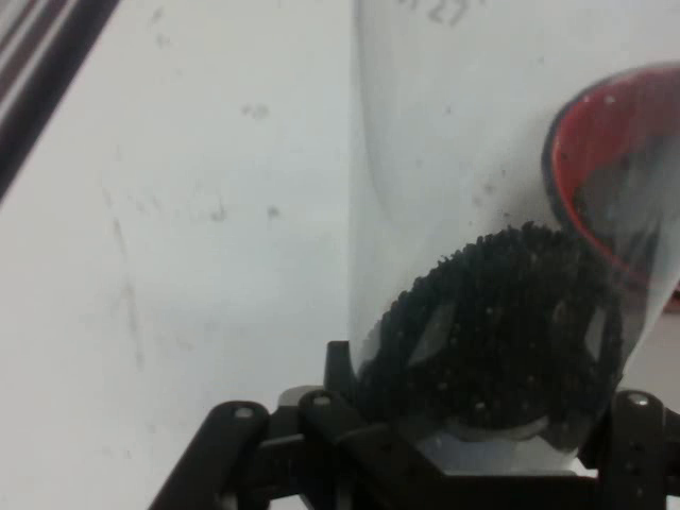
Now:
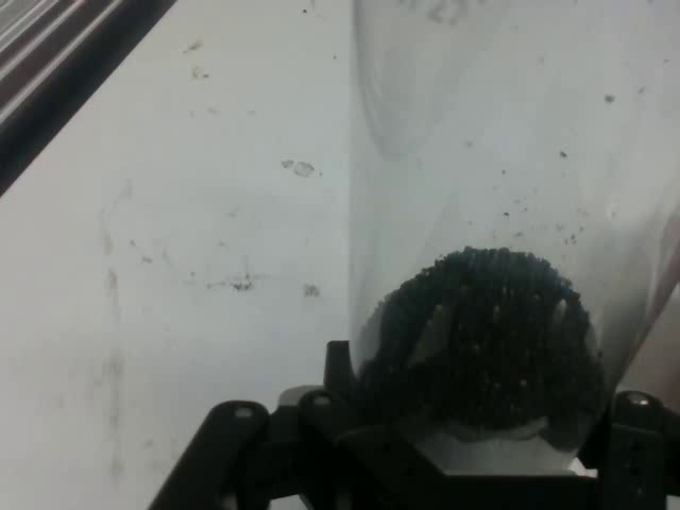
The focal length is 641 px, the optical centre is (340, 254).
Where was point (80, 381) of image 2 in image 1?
[104, 305]
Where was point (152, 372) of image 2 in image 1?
[156, 291]
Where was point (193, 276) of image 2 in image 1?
[178, 214]
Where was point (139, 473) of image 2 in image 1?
[157, 362]
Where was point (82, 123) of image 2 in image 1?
[71, 101]
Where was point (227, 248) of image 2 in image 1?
[203, 187]
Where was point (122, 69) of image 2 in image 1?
[97, 46]
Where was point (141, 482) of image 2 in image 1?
[159, 368]
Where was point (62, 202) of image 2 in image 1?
[66, 170]
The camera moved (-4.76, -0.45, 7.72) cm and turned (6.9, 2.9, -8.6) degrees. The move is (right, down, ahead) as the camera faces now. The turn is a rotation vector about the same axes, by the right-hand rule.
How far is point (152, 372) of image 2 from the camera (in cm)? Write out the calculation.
Match in image 1: (156, 291)
Lens distortion: small
Without the rotation = (156, 291) rotated by (-6.9, -2.9, 8.6) degrees = (109, 339)
Disparity in x = 109 - 152 = -43 px
Pixels from centre = 109 - 340 = -231 px
Depth = (focal length * move right - pixels from centre * move ahead) / disparity = (641 * (-4.76) - (-231) * 7.72) / (-43) = (-3051.16 - (-1783.32)) / (-43) = -1267.84 / (-43) = 29.5 cm
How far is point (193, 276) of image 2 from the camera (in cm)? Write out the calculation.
Match in image 1: (178, 214)
Lens distortion: small
Without the rotation = (178, 214) rotated by (-6.9, -2.9, 8.6) degrees = (146, 264)
Disparity in x = 146 - 193 = -47 px
Pixels from centre = 146 - 340 = -194 px
Depth = (focal length * move right - pixels from centre * move ahead) / disparity = (641 * (-4.76) - (-194) * 7.72) / (-47) = (-3051.16 - (-1497.68)) / (-47) = -1553.48 / (-47) = 33.1 cm
